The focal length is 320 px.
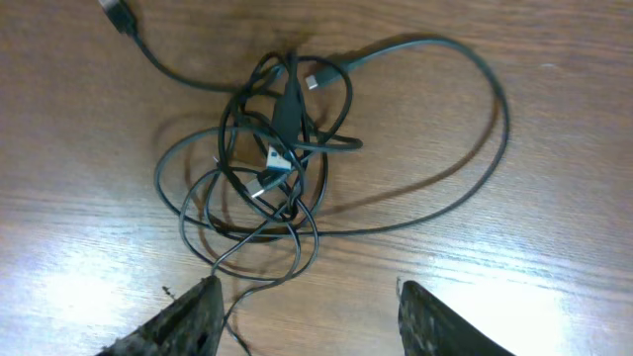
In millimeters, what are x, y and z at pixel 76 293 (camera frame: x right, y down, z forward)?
(-227, 111, 304)

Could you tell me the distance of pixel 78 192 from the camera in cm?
27.4

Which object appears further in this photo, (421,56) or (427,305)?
(421,56)

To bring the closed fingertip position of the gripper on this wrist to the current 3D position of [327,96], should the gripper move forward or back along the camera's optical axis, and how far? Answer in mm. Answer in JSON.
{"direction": "forward", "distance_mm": 139}

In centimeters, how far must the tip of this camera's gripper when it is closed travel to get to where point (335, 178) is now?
15.9

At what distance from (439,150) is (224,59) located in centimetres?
17.1

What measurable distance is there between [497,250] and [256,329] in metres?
0.220

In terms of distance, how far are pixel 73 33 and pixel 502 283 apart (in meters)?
0.388

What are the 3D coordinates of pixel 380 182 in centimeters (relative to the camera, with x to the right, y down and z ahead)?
(5.1, 0.4, 24.7)

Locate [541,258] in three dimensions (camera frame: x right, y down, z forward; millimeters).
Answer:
(180, 64, 251)

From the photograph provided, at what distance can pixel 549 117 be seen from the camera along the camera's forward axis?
0.731 ft

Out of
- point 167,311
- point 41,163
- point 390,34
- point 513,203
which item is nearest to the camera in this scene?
point 167,311

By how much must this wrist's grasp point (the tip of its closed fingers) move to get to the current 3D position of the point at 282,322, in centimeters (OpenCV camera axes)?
(-2.8, 9.8, 19.6)

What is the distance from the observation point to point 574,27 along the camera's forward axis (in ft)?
0.679

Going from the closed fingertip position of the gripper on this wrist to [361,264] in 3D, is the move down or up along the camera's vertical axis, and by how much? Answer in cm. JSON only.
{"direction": "down", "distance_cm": 3.8}

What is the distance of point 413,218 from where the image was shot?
25.2 centimetres

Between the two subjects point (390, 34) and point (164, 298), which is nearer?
point (390, 34)

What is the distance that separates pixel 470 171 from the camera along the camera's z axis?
0.781ft

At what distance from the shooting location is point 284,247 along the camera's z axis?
0.270 metres

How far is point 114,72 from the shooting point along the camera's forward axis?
0.243 m

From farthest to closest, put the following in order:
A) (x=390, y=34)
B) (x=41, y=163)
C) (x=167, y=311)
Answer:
(x=41, y=163) → (x=390, y=34) → (x=167, y=311)

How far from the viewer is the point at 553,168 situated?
232 millimetres

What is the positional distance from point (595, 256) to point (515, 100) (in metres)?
0.141

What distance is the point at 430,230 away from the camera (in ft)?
0.832

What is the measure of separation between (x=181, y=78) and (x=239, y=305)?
199 mm

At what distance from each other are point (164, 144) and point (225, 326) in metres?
0.175

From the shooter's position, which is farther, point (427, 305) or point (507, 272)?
point (507, 272)
